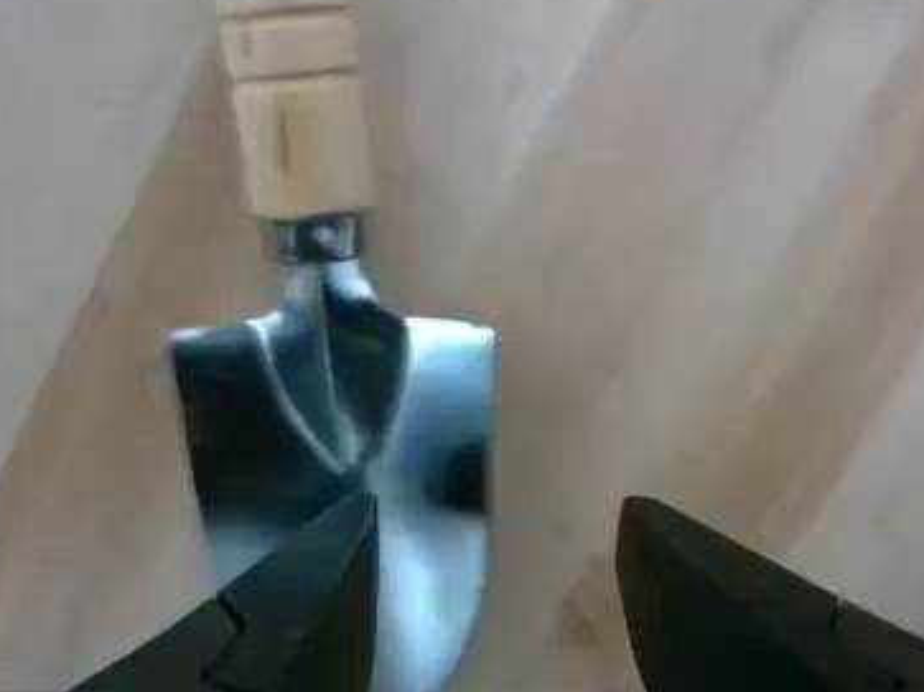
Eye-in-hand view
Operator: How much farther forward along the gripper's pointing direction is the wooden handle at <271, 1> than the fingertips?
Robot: About 30 millimetres, forward only.
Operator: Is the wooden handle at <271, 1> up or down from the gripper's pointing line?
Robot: You'd move up.
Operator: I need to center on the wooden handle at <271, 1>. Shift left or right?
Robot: Left!
